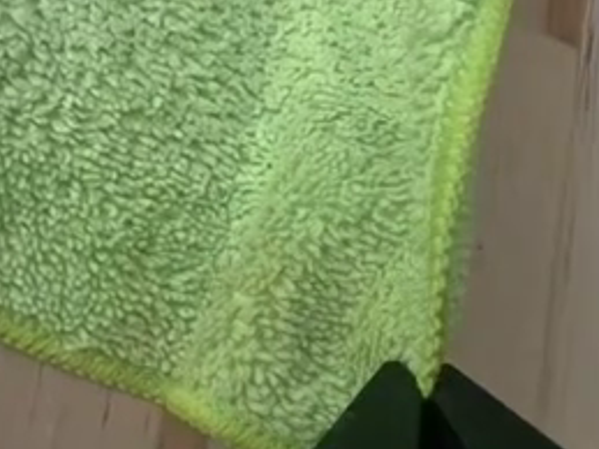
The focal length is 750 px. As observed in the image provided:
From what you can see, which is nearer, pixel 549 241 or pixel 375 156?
pixel 375 156

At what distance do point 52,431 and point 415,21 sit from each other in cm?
11.2

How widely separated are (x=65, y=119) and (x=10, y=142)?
0.01 metres

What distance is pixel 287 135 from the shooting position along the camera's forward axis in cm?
15.5

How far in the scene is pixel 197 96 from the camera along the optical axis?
15.1 cm

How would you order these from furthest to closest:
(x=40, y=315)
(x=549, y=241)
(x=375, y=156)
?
(x=549, y=241), (x=375, y=156), (x=40, y=315)

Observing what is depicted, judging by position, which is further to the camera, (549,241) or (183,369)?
(549,241)

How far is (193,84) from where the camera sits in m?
0.15

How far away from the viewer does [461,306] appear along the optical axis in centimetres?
17.0

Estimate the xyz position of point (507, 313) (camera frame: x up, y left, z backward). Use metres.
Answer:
(-0.021, -0.050, -0.175)

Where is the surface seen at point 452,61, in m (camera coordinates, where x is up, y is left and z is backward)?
(0.036, -0.034, -0.167)

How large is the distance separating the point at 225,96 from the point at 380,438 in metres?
0.09

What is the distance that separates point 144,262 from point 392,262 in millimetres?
49

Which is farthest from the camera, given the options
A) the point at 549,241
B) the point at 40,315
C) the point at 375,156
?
the point at 549,241

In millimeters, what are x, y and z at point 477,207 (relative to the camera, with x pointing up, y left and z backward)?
(4, -43, -176)

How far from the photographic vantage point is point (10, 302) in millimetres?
135

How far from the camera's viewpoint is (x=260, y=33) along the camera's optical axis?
15.7 centimetres

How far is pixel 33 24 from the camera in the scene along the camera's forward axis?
0.466 feet

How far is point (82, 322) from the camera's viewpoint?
0.14m

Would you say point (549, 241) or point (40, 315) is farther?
point (549, 241)

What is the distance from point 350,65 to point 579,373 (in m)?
0.09

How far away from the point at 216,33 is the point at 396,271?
6.0 centimetres

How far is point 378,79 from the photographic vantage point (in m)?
0.16
